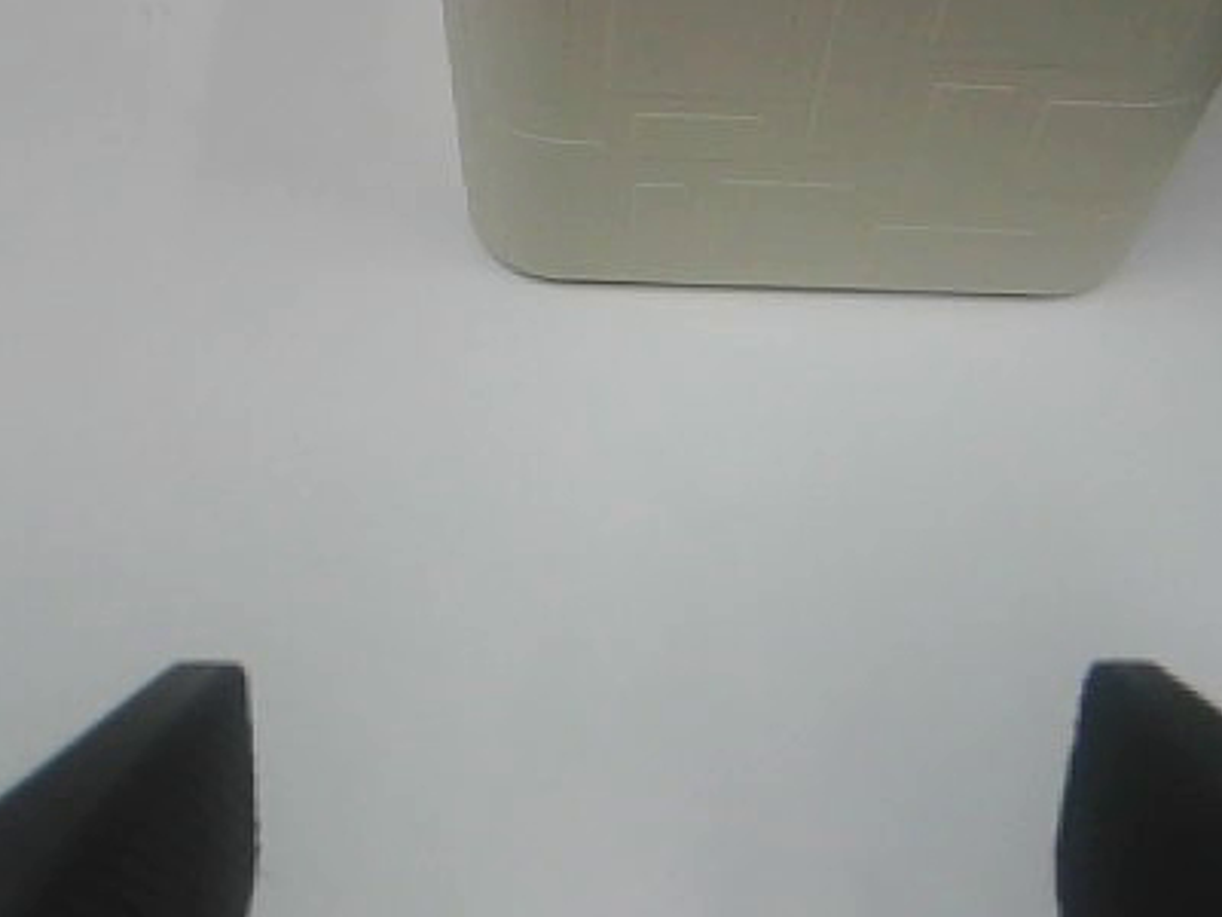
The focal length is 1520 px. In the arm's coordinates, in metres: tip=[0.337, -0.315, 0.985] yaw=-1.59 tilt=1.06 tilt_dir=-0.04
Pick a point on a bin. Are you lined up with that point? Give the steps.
Bin: at (905, 35)
Where the gripper would land if lowered vertically: below the picture
Error right in the picture ~ 0.063 m
Error up in the picture ~ 0.224 m
Picture right, in the arm's axes = (cos(yaw), sin(yaw)) = (cos(-1.59), sin(-1.59)) = (-0.019, -1.000)
Picture up, in the arm's axes = (-sin(yaw), cos(yaw)) = (1.000, -0.019)
Move = error right * picture right + error up * picture up = 0.063 * (-0.019, -1.000) + 0.224 * (1.000, -0.019) = (0.223, -0.067) m
New position = tip + move = (0.337, -0.315) + (0.223, -0.067) = (0.560, -0.382) m
Length of the move = sqrt(0.223**2 + (-0.067)**2) = 0.233 m
Lined up (within 0.02 m)? 0.233 >= 0.02, so no
